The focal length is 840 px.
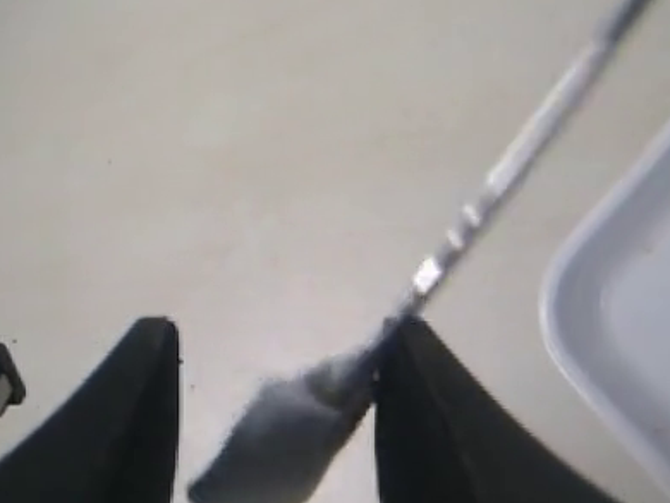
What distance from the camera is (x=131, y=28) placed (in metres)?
0.543

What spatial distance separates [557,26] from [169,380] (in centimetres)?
26.1

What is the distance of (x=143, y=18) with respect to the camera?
0.536 metres

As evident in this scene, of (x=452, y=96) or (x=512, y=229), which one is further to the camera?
(x=452, y=96)

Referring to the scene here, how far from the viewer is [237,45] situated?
458 millimetres

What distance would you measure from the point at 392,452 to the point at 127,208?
41.1cm

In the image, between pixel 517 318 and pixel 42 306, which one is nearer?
pixel 517 318

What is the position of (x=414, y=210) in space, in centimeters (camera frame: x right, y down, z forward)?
(3.3, -1.7, 35.0)

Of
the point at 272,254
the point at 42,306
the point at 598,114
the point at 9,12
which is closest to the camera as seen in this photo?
the point at 598,114

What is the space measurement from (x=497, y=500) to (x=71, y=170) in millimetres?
518

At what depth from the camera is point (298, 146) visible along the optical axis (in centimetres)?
40.7

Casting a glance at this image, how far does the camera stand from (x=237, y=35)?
1.508 feet

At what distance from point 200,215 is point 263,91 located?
74 millimetres

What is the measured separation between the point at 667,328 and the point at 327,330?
14.3cm

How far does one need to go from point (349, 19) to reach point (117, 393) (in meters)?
0.335

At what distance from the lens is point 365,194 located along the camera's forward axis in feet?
1.217

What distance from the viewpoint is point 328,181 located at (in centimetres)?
38.7

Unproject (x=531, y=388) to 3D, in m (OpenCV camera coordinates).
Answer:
(0.066, 0.046, 0.301)

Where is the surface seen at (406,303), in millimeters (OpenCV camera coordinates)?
(28, 20, 344)

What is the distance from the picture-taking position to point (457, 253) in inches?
13.07

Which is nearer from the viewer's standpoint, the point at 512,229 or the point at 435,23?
the point at 512,229

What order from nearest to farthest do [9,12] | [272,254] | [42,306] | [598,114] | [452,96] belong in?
[598,114], [452,96], [272,254], [42,306], [9,12]

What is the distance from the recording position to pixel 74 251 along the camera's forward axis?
526mm
